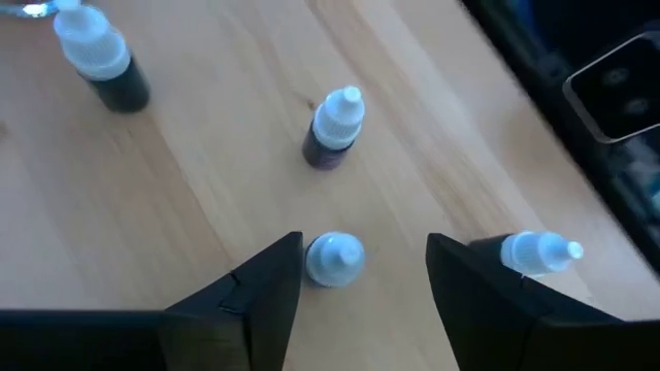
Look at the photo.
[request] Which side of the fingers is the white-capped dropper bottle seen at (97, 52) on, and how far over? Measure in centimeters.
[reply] 8.5 cm to the left
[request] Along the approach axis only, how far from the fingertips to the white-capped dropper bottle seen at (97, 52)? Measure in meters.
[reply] ~0.017 m
